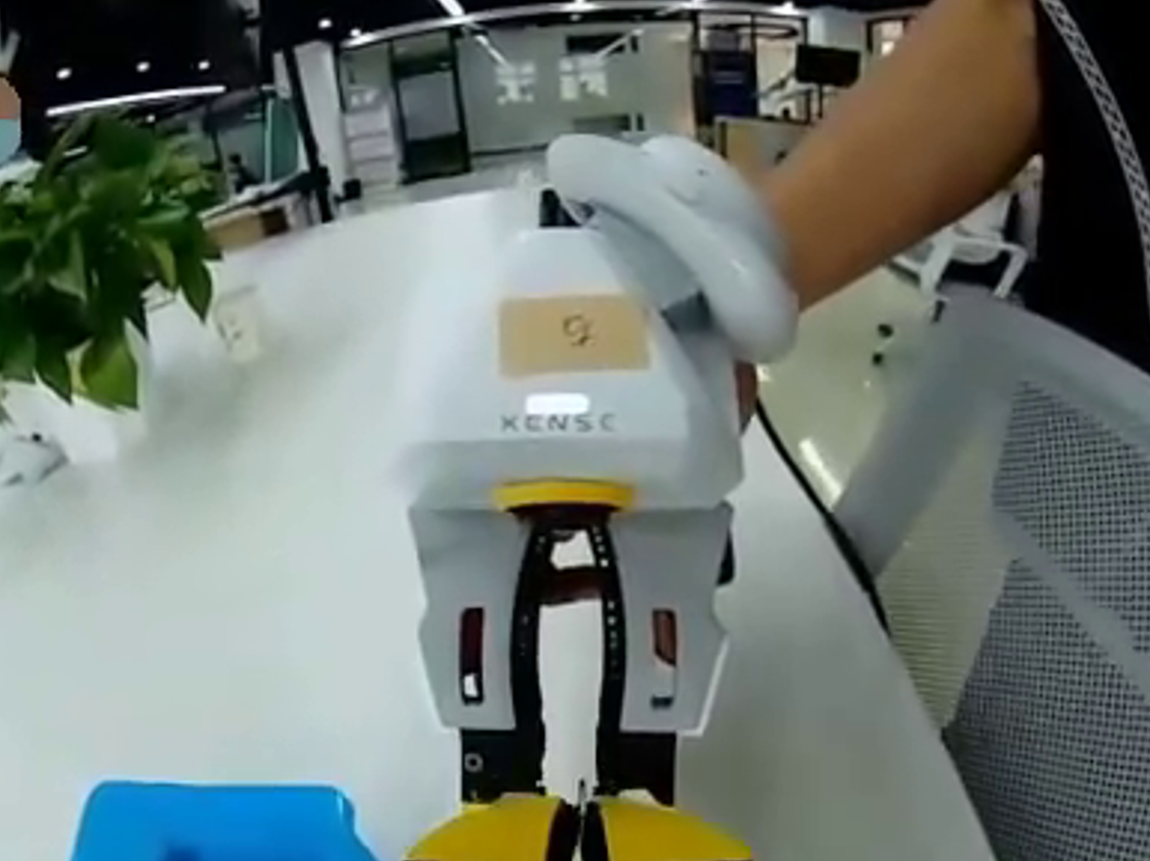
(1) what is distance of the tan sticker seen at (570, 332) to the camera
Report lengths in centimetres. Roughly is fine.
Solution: 10 cm
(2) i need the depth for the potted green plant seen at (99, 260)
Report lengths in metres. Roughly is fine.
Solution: 0.37 m
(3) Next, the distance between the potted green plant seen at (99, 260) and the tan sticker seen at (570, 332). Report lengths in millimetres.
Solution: 492 mm
